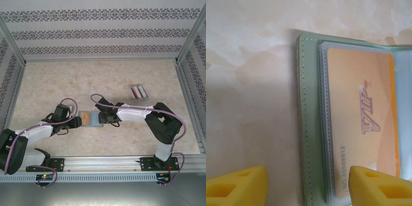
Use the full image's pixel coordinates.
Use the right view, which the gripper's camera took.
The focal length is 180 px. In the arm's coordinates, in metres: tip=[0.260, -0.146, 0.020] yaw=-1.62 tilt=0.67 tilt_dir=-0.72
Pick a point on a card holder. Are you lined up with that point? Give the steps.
Card holder: pixel (309, 116)
Spot straight below the gripper: (303, 171)
Error right in the image ≈ 0.004 m
Error up in the image ≈ 0.030 m
Image right, in the arm's axes = (cos(yaw), sin(yaw)) = (cos(-1.62), sin(-1.62)) = (-0.049, -0.999)
Image up, in the arm's axes = (-sin(yaw), cos(yaw)) = (0.999, -0.049)
Move = error right * image right + error up * image up = 0.004 * (-0.049, -0.999) + 0.030 * (0.999, -0.049) = (0.030, -0.005) m
Goal = tip + move = (0.260, -0.146) + (0.030, -0.005) = (0.290, -0.151) m
Length of the move = sqrt(0.030^2 + (-0.005)^2) = 0.030 m
Lined up (within 0.02 m)? 0.030 >= 0.02, so no
